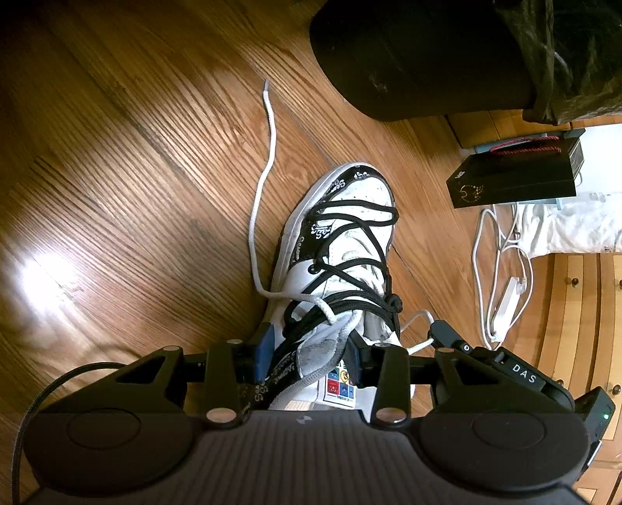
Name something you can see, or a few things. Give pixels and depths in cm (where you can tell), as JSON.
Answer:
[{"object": "grained wooden plank floor", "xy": [136, 186], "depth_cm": 18.2}, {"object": "padded tongue", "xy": [319, 350], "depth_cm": 16.4}, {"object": "round braided white lace", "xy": [260, 188]}, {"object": "white leather high-top shoe", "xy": [342, 248], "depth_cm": 20.7}]

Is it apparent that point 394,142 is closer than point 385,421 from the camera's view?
No

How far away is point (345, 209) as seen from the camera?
0.224 m

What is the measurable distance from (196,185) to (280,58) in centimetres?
17.2

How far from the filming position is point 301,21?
10.58 inches

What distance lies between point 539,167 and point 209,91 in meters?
0.445

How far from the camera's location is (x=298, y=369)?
166 mm

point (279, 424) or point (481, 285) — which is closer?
point (279, 424)

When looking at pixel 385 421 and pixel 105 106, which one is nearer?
pixel 385 421

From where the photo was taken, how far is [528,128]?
37.0cm

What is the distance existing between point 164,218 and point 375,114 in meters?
0.273

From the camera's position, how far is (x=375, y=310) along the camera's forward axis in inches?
7.24

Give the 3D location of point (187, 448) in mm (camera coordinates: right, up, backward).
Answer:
(-26, -41, -49)

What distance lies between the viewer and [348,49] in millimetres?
244

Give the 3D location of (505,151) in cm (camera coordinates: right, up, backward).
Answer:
(35.5, 19.7, -40.5)

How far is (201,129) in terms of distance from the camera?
8.26 inches

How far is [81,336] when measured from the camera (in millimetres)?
155

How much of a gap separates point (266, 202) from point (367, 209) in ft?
0.284
